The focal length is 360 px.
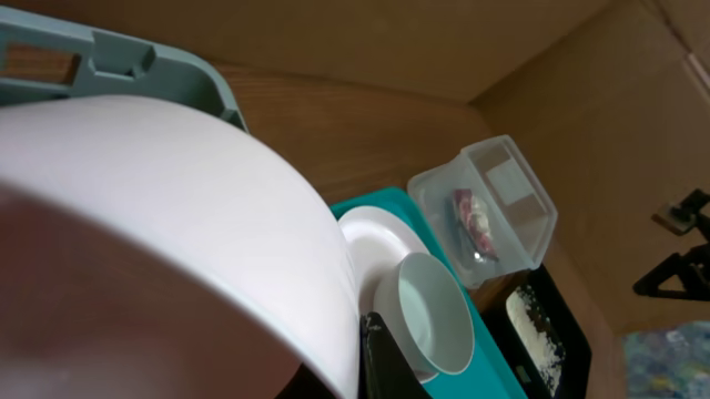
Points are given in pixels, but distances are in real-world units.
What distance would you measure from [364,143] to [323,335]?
1.534ft

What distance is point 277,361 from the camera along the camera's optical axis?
10.9 cm

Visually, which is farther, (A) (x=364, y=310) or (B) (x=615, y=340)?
(B) (x=615, y=340)

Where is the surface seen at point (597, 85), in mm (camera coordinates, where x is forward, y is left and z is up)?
(963, -651, 310)

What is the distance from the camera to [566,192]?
1.05m

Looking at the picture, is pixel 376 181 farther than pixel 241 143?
Yes

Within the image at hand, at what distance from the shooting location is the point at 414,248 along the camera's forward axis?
17.24 inches

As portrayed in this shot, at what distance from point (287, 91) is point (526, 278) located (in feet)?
1.86

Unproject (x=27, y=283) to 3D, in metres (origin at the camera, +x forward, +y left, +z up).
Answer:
(0.100, 0.092, -0.023)

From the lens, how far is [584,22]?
0.94 m

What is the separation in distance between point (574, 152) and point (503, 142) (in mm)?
453

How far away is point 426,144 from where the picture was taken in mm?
674

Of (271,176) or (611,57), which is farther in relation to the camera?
(611,57)

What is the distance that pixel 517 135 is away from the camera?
1.11 metres

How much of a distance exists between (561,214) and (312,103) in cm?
91.4

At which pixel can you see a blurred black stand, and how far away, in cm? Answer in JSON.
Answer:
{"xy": [678, 266], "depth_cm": 43.7}

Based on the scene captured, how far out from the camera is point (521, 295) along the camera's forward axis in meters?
0.64

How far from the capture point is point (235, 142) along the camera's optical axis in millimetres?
84
